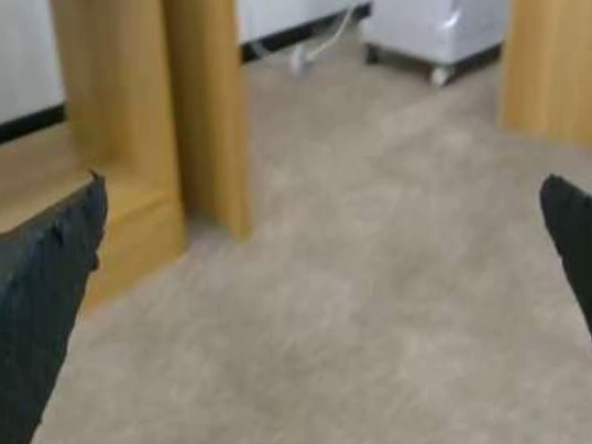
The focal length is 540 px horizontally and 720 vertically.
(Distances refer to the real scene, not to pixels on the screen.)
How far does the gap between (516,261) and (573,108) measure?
0.315 meters

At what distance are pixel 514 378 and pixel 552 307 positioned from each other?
0.133 meters

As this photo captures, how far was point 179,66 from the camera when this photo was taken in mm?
768

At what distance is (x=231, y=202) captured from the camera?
79.8 centimetres

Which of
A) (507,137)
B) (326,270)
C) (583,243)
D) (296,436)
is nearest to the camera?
(583,243)

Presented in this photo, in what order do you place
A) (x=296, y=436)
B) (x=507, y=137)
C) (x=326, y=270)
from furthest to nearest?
(x=507, y=137), (x=326, y=270), (x=296, y=436)

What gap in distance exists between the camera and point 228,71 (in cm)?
71.8

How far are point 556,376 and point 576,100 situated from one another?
1.601ft

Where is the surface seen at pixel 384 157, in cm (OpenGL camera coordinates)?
(17.1, 9.5, -104.3)

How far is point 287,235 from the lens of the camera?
2.804 ft

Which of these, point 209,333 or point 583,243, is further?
point 209,333

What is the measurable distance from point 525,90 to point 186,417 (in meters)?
0.785

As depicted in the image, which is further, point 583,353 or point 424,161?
point 424,161

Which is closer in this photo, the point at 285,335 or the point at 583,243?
the point at 583,243

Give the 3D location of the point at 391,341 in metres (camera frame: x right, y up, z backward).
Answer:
(0.117, -0.110, -0.669)

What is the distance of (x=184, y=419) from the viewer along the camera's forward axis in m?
0.586

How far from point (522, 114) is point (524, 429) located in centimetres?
60.6

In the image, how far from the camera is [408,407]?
0.591 m

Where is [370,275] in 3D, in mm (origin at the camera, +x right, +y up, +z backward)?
(105, -56, -769)

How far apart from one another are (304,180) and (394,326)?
0.353m

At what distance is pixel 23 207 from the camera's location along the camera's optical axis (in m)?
0.775

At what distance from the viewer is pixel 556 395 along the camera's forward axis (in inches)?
23.49

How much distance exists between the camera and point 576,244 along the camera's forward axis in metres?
0.115
